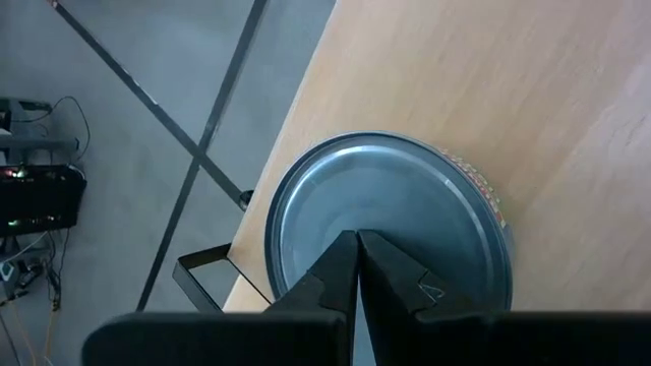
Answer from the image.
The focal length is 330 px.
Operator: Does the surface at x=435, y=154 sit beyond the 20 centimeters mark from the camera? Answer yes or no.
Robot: no
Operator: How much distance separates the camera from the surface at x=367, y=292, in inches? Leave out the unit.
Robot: 4
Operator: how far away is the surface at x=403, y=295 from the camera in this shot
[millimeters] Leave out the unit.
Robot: 65
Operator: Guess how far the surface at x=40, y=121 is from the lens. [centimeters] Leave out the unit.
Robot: 261
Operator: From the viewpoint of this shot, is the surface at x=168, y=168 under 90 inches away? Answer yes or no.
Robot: yes
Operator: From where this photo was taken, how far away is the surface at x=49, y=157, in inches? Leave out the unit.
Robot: 97
